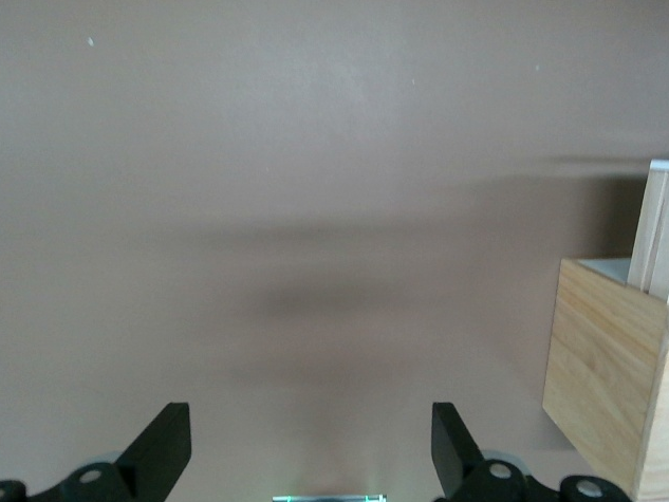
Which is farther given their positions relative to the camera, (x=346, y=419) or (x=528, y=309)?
(x=346, y=419)

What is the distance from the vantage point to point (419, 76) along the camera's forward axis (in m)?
0.522

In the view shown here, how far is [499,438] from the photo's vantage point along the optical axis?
0.681 meters

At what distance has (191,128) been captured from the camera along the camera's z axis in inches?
20.96

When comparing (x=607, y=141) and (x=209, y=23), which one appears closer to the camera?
(x=209, y=23)

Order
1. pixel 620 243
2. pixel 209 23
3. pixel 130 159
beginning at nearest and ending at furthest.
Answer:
pixel 209 23 < pixel 130 159 < pixel 620 243

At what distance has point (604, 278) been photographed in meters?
0.511

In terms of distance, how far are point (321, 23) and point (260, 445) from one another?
0.633 metres

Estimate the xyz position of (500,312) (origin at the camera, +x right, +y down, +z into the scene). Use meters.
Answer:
(0.252, 0.093, 0.616)

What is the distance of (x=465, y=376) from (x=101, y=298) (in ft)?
1.853

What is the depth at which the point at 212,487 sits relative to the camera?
2.285 feet

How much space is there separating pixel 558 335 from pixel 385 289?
27.4 cm

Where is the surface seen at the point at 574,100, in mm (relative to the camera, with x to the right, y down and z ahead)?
(316, -198, 534)

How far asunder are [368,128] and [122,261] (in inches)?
15.34

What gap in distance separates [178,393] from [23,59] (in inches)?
19.59

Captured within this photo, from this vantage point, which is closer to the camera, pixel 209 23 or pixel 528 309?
pixel 209 23

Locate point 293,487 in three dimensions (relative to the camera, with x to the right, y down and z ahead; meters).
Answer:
(-0.071, 0.410, 0.700)

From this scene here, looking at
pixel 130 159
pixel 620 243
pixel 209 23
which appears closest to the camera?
pixel 209 23

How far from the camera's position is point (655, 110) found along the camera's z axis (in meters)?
0.539

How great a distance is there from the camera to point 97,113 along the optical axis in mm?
525

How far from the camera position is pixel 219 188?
0.555 metres

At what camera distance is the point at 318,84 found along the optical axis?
0.521 metres

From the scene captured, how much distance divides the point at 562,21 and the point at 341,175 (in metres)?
0.335
